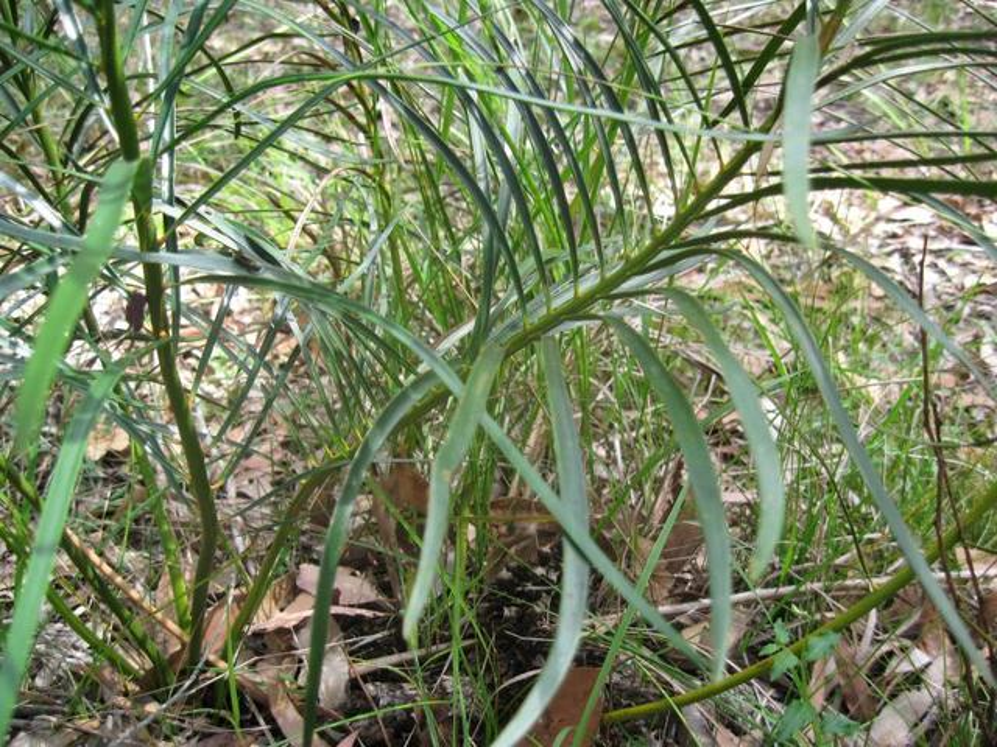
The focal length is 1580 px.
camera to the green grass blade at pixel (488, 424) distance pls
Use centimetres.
Roughly 70.8 cm.
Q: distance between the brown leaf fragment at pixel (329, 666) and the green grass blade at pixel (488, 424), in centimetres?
Roughly 46.5 cm in a straight line.
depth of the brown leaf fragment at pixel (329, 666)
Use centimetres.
Roughly 111.9 cm from the viewpoint.
